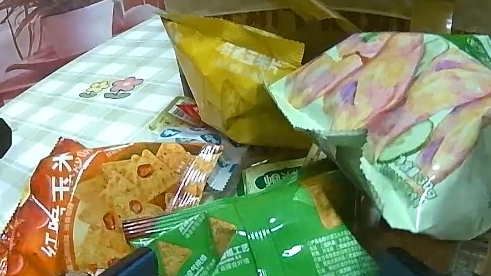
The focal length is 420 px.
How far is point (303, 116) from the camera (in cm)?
18.2
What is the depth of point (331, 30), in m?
0.295
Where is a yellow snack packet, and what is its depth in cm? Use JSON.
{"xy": [229, 61], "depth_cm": 25.3}
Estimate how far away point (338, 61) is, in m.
0.191
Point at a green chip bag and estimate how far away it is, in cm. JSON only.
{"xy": [457, 132], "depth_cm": 12.3}
